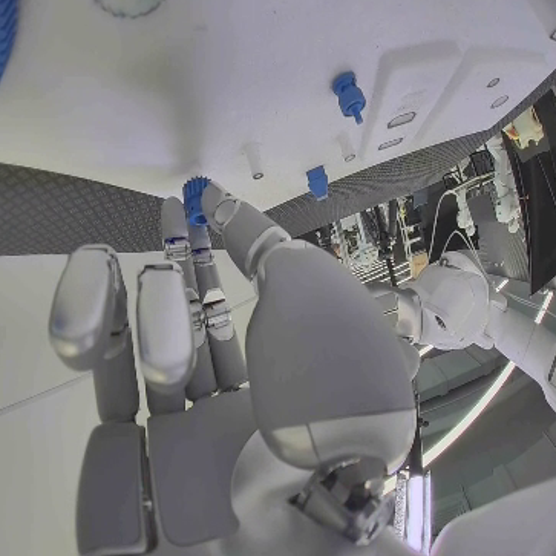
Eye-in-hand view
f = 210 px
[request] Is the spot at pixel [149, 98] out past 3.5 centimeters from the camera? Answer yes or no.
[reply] yes
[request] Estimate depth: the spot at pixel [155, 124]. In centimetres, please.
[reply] 7.6
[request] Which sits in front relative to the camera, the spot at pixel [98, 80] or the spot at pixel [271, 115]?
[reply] spot at pixel [98, 80]
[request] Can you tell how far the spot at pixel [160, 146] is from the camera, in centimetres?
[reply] 9.1
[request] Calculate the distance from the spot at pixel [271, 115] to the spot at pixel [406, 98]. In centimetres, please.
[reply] 9.4
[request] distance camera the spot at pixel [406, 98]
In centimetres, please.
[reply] 10.5
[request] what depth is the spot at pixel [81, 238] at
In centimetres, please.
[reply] 14.1
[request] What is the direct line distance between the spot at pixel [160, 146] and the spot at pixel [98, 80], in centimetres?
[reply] 5.0
